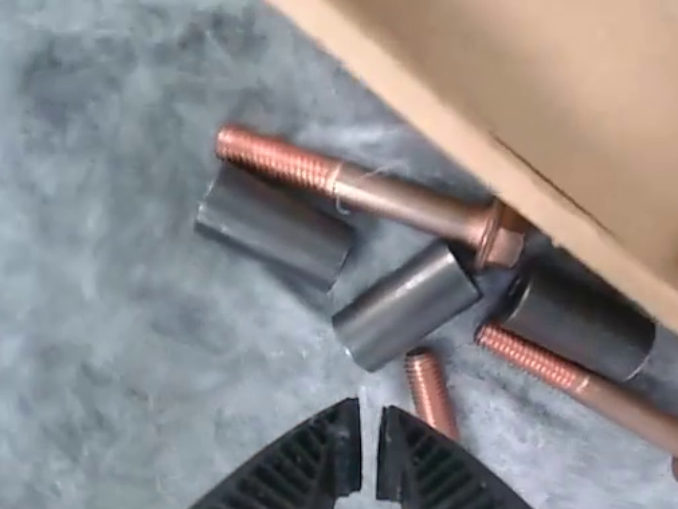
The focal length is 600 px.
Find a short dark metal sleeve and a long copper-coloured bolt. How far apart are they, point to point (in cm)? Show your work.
Short dark metal sleeve: pixel (406, 306), depth: about 14.2 cm
Long copper-coloured bolt: pixel (363, 195), depth: about 14.0 cm
Offset in the image plane: about 2.8 cm
Depth offset = 14.2 - 14.0 = 0.2 cm
Total distance = sqrt(offset in the image plane^2 + depth offset^2) = sqrt(2.8^2 + 0.2^2) = 2.8 cm
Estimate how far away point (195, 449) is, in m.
0.170
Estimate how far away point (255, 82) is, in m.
0.141
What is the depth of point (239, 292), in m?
0.156
